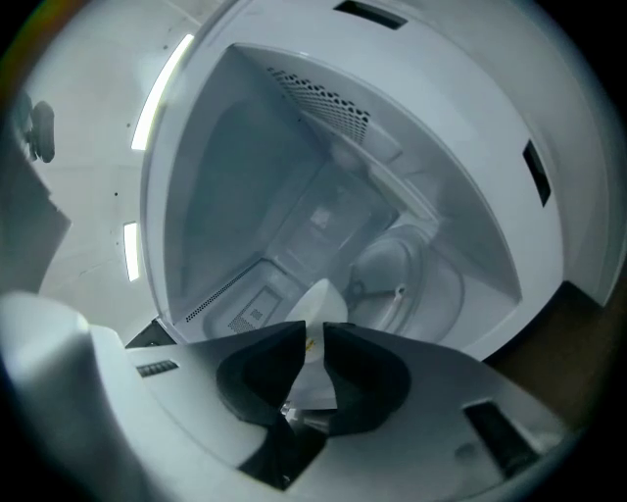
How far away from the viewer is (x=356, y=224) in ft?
1.028

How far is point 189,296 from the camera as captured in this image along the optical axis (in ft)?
0.498

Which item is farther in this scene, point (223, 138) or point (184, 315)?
point (184, 315)

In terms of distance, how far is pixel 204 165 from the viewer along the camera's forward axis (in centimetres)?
6.6

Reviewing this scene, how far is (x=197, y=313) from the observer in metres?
0.180

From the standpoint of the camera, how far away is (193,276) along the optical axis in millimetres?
136

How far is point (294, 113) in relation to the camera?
0.294 ft

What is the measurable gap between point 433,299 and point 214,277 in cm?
26.3

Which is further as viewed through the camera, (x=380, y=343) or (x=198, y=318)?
(x=198, y=318)

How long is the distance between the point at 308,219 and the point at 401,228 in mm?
198

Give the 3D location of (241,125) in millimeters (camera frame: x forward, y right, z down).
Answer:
(66, -43, -73)

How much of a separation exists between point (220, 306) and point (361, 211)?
327mm

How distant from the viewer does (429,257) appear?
11.2cm

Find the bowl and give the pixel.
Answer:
(318, 300)

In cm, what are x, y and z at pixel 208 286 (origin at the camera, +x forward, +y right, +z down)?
(19.3, -16.4, 5.5)

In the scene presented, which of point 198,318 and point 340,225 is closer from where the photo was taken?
point 198,318

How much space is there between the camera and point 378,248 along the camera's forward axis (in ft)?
0.709

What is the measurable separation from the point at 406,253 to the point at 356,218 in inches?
6.98

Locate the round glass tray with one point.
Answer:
[398, 278]
